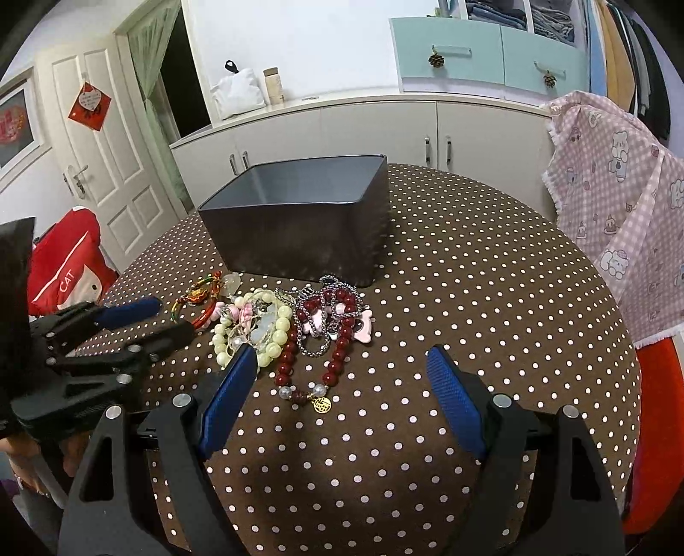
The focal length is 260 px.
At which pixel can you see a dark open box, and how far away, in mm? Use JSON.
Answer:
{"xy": [299, 214], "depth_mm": 162}

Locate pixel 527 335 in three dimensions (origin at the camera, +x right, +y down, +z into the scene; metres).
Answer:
(0.121, 0.036, 0.138)

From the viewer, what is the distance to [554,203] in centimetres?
67.6

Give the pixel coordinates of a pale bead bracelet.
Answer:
(252, 325)

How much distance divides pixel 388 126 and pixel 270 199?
2.131 feet

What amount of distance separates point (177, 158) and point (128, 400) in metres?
1.279

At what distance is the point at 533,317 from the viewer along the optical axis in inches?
5.73

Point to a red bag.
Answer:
(64, 265)

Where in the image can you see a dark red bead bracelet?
[334,342]

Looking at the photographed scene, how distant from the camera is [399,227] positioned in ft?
0.791

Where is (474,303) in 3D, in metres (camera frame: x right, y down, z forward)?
(0.092, 0.016, 0.166)

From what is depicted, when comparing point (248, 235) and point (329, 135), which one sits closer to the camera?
point (248, 235)

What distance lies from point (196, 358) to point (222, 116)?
1418mm

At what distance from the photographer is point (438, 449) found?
0.346ft

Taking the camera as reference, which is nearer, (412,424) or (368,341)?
(412,424)

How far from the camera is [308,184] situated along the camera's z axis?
24.7cm

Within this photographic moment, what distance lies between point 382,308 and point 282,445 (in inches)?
4.25

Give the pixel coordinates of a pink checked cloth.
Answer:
(620, 214)

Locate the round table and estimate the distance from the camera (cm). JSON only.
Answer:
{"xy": [470, 300], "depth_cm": 16.8}

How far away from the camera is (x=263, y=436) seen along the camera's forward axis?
0.406 feet

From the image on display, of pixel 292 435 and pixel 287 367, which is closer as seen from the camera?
pixel 292 435

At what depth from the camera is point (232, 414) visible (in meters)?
0.079

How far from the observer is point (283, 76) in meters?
1.005
